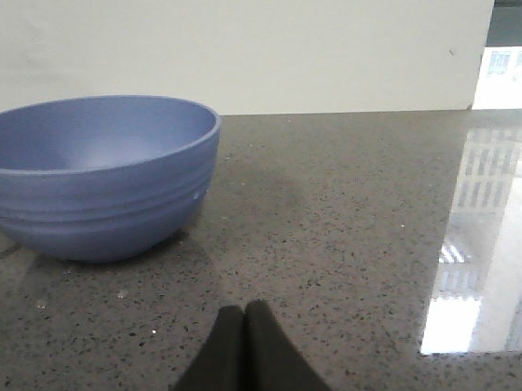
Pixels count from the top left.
Left or right of the gripper: the bowl seen at column 86, row 179? left
How much further along its pointing direction must the tool tip go to reach the level of the bowl seen at column 86, row 179, in centimeters? 9.8
In the tool frame, where vertically is the bowl seen at column 86, row 179 compared with the gripper's line of pointing, in centimeters? 1.4 up
